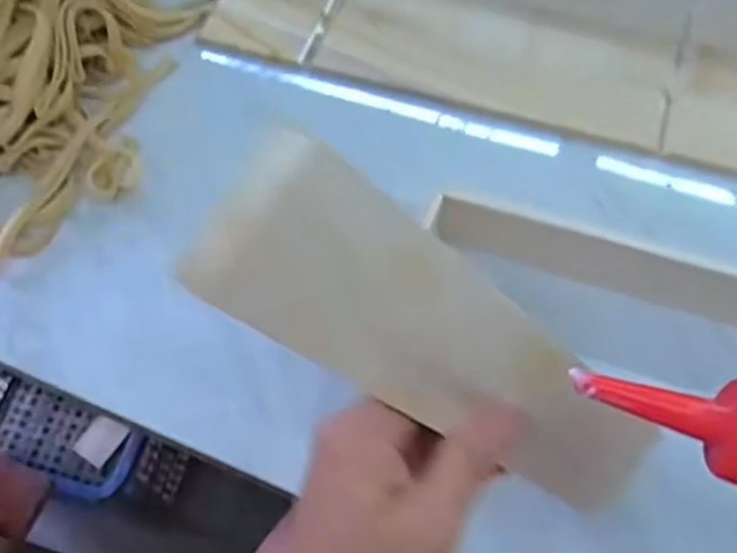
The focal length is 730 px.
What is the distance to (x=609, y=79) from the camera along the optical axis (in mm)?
577

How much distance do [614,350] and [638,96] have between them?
21.2 cm

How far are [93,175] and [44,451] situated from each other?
0.749 m

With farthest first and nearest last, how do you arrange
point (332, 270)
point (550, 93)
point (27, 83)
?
point (550, 93)
point (27, 83)
point (332, 270)

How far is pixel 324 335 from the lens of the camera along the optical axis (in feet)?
0.765

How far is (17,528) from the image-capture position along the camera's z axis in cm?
65.5

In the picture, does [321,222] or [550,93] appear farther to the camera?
[550,93]

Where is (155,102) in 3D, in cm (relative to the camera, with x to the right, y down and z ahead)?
(-16.3, -13.3, 55.6)

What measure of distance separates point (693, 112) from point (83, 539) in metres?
0.930

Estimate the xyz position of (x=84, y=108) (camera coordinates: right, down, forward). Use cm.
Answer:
(-21.9, -12.9, 55.7)

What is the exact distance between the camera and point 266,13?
23.94 inches

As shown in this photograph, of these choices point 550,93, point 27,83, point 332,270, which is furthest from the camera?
point 550,93

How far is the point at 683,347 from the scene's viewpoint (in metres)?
0.475

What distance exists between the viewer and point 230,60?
58.3 cm

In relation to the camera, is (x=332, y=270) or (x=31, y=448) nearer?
(x=332, y=270)

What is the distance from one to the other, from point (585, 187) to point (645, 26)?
6.64 inches

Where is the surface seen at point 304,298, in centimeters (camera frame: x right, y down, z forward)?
(-2.0, 0.7, 22.4)

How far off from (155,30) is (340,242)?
442 millimetres

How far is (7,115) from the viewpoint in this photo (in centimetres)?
50.8

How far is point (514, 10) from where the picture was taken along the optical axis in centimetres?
59.4

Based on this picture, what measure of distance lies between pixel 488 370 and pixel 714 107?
39.2 cm

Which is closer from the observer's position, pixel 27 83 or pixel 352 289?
pixel 352 289

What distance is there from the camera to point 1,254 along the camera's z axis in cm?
50.0
